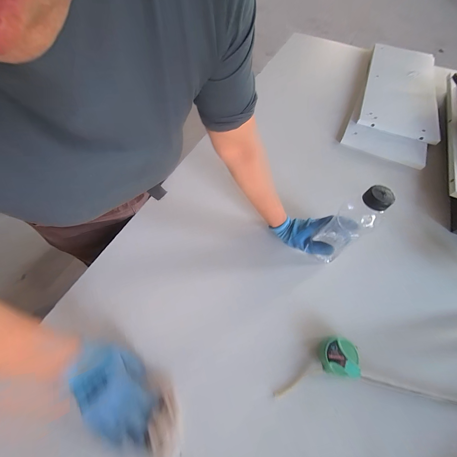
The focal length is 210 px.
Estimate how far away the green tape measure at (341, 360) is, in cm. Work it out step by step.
Endpoints: (318, 357), (359, 357)
True size ≈ 7.5 cm
Apparent size = 359 - 318 = 41 px
Depth = focal length × true size / apparent size = 210 × 7.5 / 41 = 38.4 cm
